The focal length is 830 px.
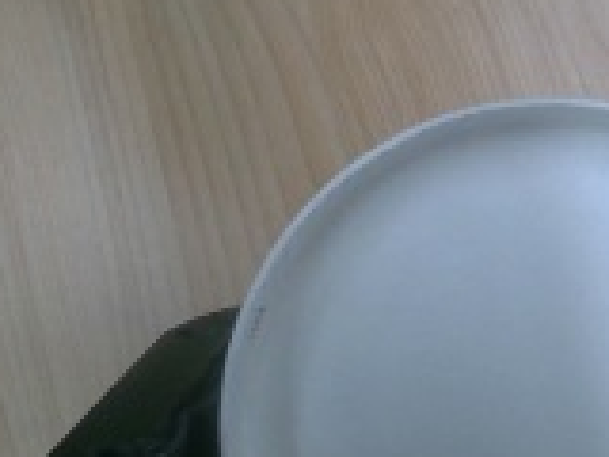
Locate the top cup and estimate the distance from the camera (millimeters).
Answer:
(550,447), 70 millimeters

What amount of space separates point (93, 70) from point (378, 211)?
223 millimetres

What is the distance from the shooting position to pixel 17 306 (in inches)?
10.77

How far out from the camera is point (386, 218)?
7.6cm

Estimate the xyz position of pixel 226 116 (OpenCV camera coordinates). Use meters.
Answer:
(-0.022, -0.034, 0.269)

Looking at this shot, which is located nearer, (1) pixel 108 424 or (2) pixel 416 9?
(1) pixel 108 424

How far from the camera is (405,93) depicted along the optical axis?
0.258 metres

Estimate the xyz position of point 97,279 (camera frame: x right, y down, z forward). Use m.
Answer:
(-0.061, 0.016, 0.269)

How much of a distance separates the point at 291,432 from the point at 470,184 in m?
0.028

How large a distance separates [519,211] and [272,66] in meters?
0.203

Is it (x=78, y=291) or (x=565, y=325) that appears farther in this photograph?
(x=78, y=291)

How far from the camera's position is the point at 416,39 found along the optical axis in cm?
26.0

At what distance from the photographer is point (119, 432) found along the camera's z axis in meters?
0.073

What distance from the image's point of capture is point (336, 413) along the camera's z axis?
0.075m

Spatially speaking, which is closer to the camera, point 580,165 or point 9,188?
point 580,165

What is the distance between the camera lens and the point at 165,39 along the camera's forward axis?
27.9 cm

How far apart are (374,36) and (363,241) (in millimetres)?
197

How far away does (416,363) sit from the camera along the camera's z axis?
7.4cm
